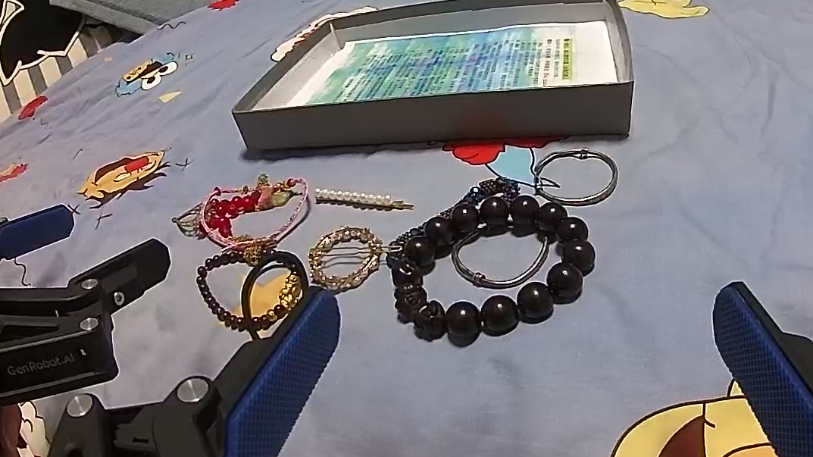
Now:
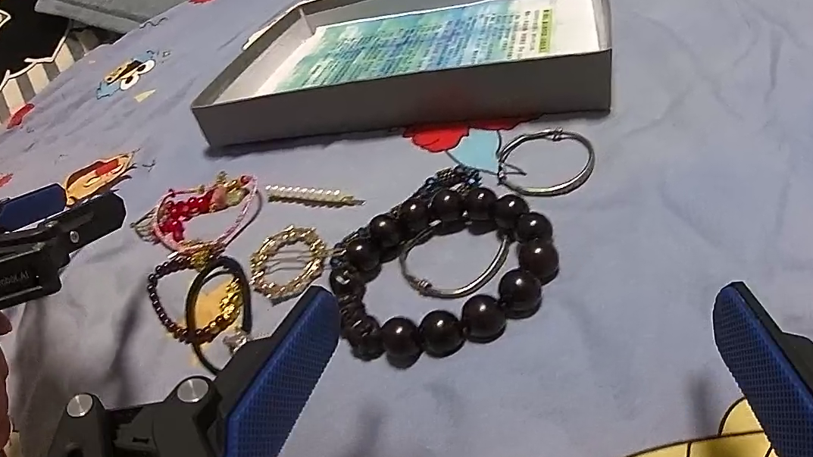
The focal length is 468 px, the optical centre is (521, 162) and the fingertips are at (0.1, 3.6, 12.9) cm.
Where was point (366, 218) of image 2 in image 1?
[419, 220]
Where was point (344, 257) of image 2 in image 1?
[402, 253]
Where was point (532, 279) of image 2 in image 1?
[575, 271]
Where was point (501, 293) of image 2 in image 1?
[550, 282]
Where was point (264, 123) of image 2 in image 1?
[303, 132]
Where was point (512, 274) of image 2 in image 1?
[559, 266]
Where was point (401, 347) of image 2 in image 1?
[463, 328]
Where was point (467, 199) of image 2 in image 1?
[512, 206]
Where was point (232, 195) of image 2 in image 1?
[278, 196]
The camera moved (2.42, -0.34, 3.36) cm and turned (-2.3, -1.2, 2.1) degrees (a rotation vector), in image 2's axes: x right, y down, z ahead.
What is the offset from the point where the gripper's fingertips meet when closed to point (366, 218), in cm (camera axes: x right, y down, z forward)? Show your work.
Match in image 1: (419, 220)
Lens distortion: small
With the camera's turn undone = (419, 220) rotated by (2.3, 1.2, -2.1) degrees = (431, 204)
Disparity in x = 431 - 366 = 65 px
Pixels from centre = 431 - 521 = -90 px
Depth = (focal length * move right - pixels from centre * move ahead) / disparity = (468 * 2.42 - (-90) * 3.36) / 65 = (1132.56 - (-302.4)) / 65 = 1434.96 / 65 = 22.1 cm
Right of the camera ≈ -7.6 cm
Down from the camera ≈ 2.8 cm
Offset = (right, down, depth) - fingertips = (-7.6, 2.8, 22.1) - (0.1, 3.6, 12.9) = (-7.7, -0.8, 9.2) cm
Between the fingers? no
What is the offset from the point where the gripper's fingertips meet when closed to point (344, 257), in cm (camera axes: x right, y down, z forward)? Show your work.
Match in image 1: (402, 253)
Lens distortion: too large to triangulate
Depth by eye ≈ 18.6 cm
Right of the camera ≈ -7.5 cm
Down from the camera ≈ 4.0 cm
Offset = (right, down, depth) - fingertips = (-7.5, 4.0, 18.6) - (0.1, 3.6, 12.9) = (-7.6, 0.4, 5.7) cm
Between the fingers? no
